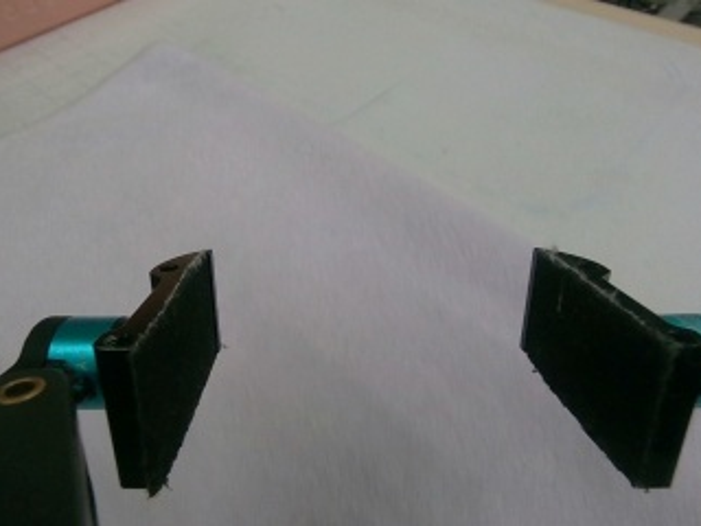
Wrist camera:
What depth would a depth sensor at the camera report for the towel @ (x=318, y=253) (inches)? 8.5 inches
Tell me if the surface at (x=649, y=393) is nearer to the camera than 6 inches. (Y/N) Y
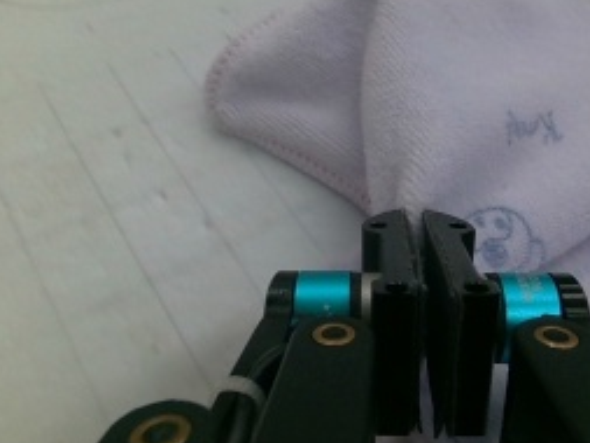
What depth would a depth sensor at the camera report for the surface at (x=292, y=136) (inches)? 5.4 inches
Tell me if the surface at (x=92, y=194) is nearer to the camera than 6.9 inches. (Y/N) Y
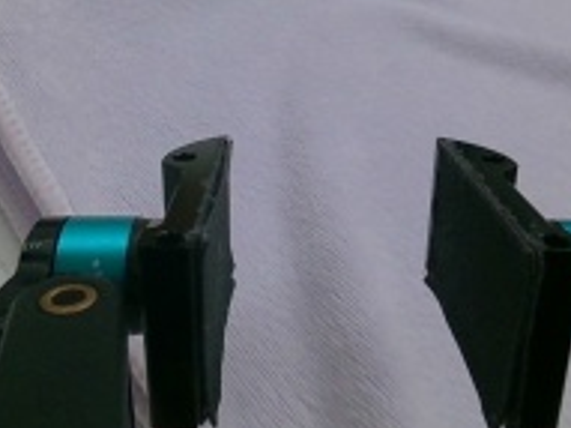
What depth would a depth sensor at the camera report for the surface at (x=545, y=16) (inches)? 12.7 inches
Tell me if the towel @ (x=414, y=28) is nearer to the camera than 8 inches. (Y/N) N
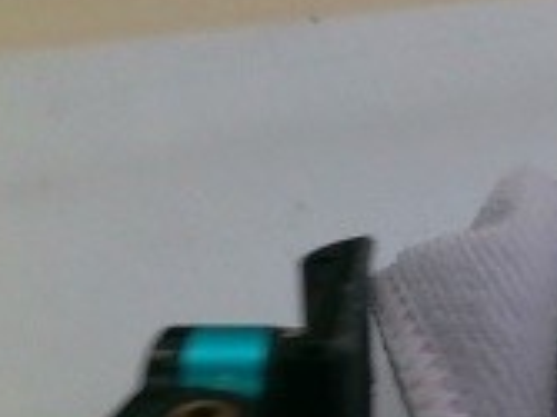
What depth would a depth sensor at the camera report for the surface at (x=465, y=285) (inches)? 3.5 inches
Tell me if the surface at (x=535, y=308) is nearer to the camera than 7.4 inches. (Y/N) Y
